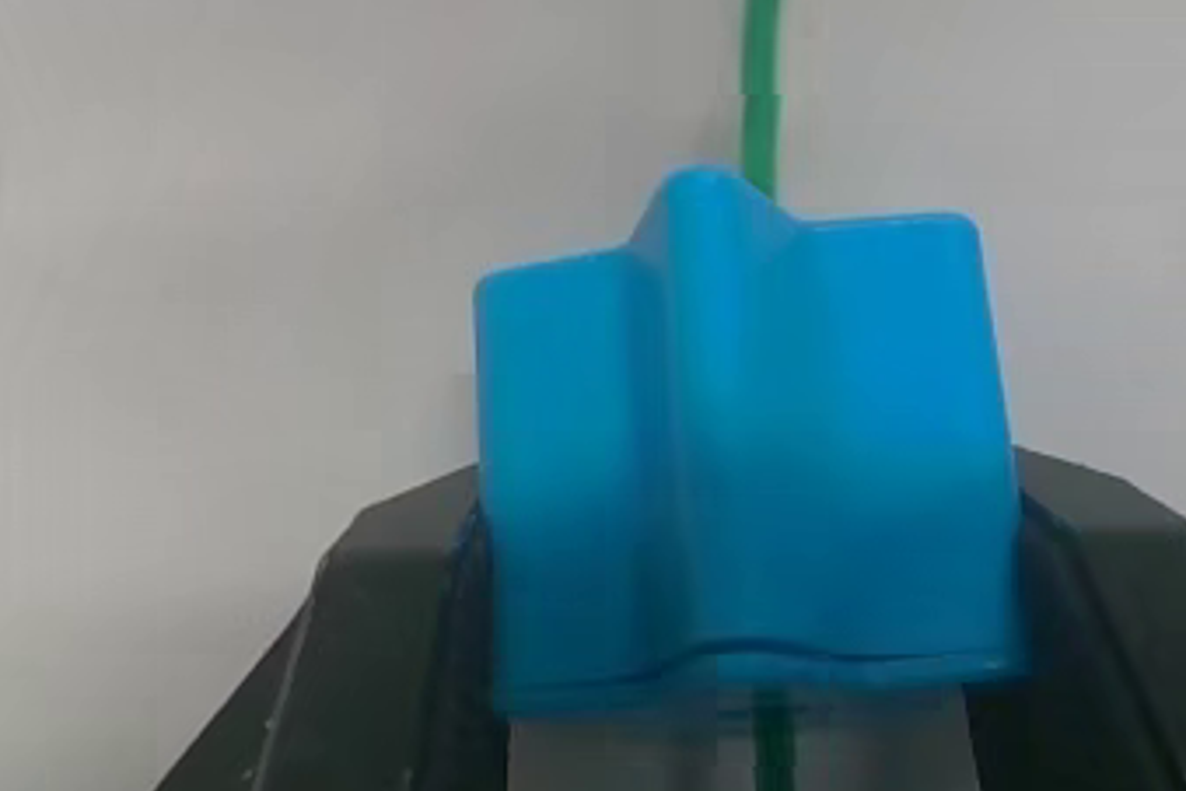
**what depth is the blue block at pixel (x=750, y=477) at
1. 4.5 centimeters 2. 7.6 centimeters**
2.

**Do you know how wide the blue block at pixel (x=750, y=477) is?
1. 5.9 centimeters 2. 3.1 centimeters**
2.

